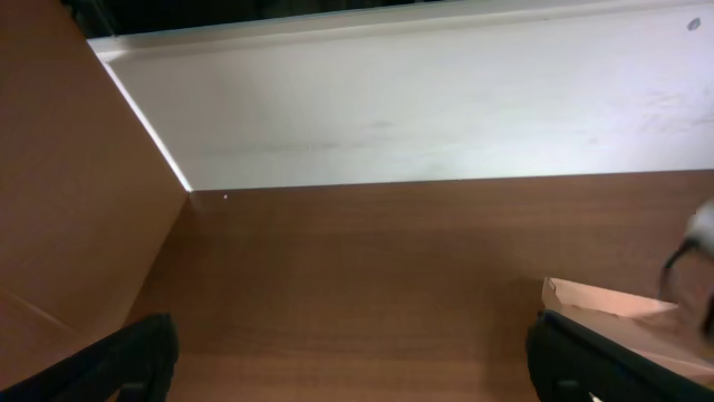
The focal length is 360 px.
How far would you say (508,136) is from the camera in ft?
2.570

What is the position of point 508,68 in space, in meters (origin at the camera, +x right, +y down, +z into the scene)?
(0.278, -0.247, 0.672)

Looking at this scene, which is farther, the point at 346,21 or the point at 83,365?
the point at 346,21

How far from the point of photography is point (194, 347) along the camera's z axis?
656 mm

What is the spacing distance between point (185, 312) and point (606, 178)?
960mm

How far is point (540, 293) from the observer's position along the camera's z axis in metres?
0.655

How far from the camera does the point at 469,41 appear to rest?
64.2 cm

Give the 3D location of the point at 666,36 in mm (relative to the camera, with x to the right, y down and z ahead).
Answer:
(527, -283, 615)

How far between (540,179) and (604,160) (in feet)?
0.455

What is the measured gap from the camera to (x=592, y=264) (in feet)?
2.242

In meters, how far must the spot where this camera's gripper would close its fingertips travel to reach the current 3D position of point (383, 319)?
0.589

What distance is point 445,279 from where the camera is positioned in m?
0.696

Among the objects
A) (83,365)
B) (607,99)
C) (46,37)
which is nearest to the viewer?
(83,365)

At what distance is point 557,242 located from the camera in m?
0.724

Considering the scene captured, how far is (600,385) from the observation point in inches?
2.72

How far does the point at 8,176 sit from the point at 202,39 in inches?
14.60

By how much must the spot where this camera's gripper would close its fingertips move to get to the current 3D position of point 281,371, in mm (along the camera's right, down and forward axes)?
(-130, 254, 515)

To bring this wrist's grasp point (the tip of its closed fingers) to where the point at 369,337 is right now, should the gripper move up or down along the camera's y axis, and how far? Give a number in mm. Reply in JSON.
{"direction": "down", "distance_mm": 205}

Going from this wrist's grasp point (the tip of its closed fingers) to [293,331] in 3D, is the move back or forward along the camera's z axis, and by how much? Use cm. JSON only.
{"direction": "forward", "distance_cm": 56.2}

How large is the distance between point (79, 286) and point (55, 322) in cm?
6.6

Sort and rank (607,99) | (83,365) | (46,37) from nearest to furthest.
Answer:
1. (83,365)
2. (46,37)
3. (607,99)

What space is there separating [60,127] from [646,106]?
1077mm

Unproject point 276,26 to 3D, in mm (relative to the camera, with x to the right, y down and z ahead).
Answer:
(-148, -312, 642)

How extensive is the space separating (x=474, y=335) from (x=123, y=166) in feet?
2.461

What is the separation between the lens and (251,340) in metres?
0.655

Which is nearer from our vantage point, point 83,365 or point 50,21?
point 83,365
